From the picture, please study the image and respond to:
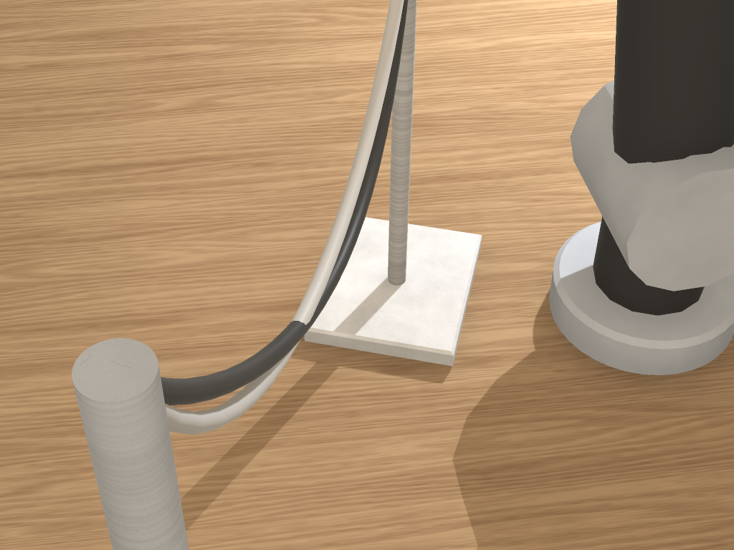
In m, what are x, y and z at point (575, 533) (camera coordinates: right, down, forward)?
(0.131, 0.162, 0.777)

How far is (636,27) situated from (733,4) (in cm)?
5.5

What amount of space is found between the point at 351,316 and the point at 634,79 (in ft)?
0.883

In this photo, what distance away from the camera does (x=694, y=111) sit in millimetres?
742

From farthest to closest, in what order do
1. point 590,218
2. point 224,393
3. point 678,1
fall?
point 590,218, point 678,1, point 224,393

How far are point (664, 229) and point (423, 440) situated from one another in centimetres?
20.9

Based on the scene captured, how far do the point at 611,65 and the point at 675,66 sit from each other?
434 mm

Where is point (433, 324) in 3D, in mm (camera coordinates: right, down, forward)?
(47, 36, 886)

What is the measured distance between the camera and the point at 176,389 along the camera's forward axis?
1.304ft

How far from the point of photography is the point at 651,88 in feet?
2.425

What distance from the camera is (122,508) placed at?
37.7 centimetres

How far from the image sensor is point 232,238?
0.972 metres

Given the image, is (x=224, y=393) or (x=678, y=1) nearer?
(x=224, y=393)

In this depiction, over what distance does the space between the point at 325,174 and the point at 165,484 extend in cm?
66.9

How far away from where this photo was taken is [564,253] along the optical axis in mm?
911

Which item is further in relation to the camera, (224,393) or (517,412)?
(517,412)

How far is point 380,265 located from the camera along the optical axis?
0.930m

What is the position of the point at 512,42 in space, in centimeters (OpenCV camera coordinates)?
(13.8, -22.0, 117.2)

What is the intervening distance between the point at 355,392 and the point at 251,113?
0.333 metres

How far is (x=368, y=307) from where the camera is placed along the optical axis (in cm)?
89.8

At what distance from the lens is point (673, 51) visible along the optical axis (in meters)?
0.714

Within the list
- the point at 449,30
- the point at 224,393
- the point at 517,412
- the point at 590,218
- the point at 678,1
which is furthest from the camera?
the point at 449,30
